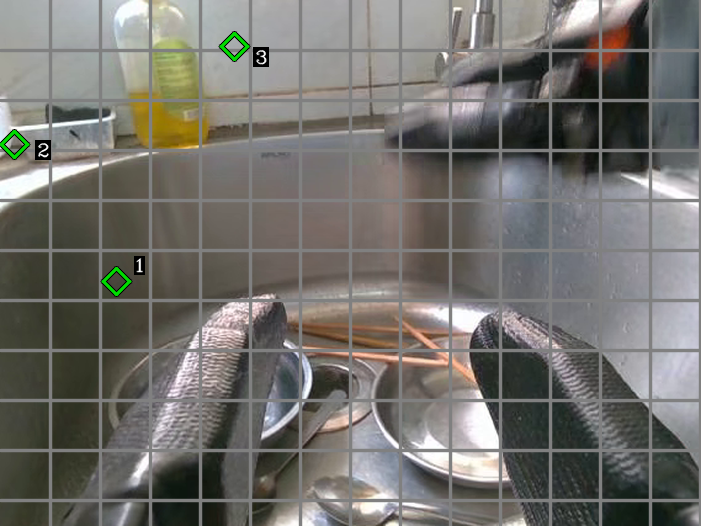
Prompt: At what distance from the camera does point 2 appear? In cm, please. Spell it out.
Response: Forty-five centimetres

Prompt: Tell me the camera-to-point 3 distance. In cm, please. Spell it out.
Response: Fifty-one centimetres

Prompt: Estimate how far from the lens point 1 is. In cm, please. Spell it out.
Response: Forty-four centimetres

